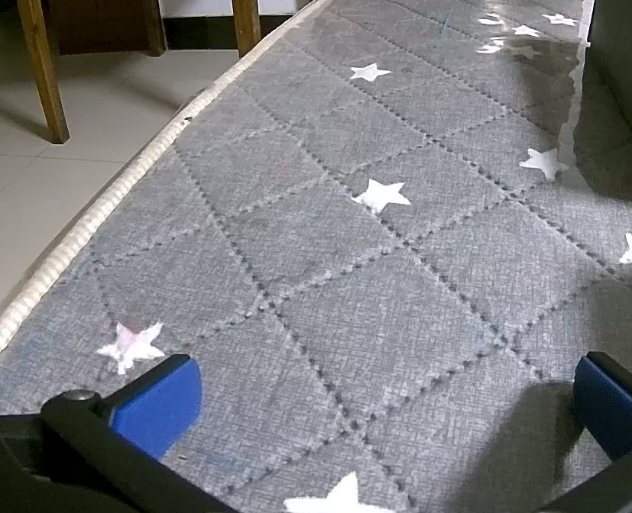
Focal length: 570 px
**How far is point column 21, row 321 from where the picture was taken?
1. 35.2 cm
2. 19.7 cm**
2

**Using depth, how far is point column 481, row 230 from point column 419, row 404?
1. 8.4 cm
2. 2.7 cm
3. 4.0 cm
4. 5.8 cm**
1

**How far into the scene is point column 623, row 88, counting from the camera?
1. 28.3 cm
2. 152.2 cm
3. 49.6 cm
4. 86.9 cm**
1

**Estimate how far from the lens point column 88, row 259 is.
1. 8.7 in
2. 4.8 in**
1

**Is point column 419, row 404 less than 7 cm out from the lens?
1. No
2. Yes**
1

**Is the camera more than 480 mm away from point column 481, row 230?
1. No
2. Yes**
1

